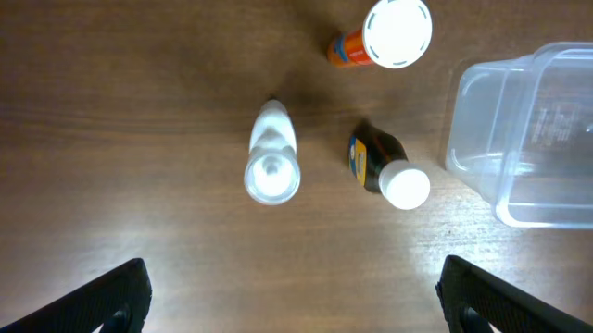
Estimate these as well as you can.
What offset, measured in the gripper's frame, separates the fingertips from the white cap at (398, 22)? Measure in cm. 5.0 centimetres to the right / 7.1 centimetres up / 9.2 centimetres forward
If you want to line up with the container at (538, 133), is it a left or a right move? right
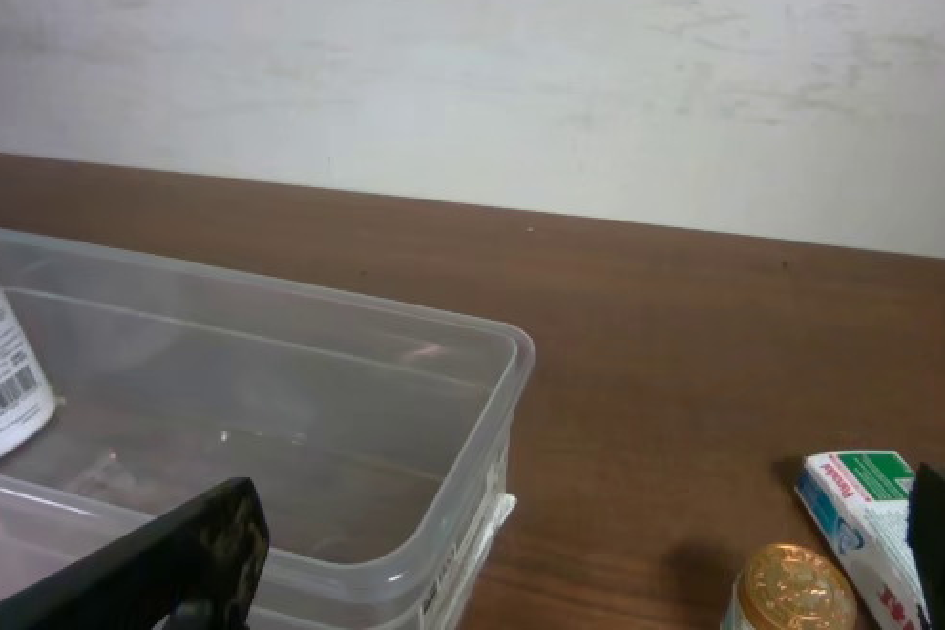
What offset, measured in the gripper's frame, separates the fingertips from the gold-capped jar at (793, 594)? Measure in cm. 8.2 centimetres to the right / 12.1 centimetres down / 8.3 centimetres forward
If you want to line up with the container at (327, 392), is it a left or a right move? left
